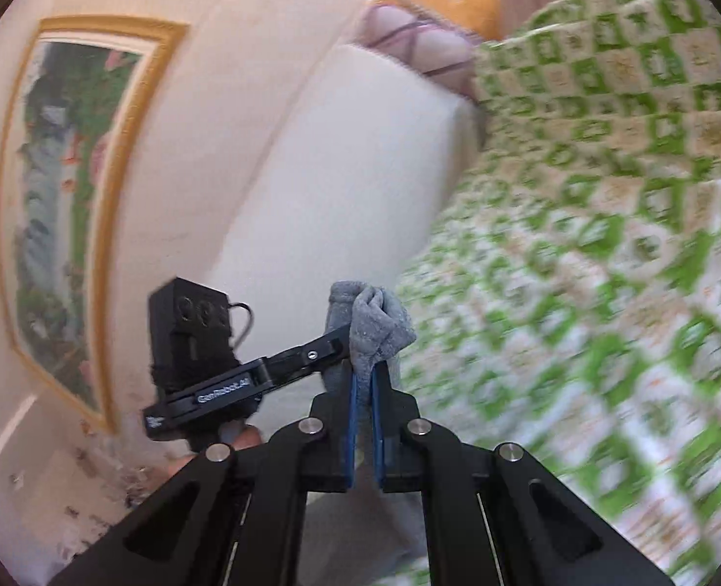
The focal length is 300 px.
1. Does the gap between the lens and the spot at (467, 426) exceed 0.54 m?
no
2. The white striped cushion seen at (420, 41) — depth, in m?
~0.402 m
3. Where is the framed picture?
The framed picture is on the wall at the left.
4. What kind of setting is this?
A bedroom, beside a bed
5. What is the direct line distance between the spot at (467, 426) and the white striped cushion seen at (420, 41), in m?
~0.601 m
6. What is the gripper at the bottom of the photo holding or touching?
It is gripping a piece of grey fabric.
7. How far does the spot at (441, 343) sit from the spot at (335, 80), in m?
~0.537 m
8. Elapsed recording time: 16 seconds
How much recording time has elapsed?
The elapsed recording time is 16 seconds.
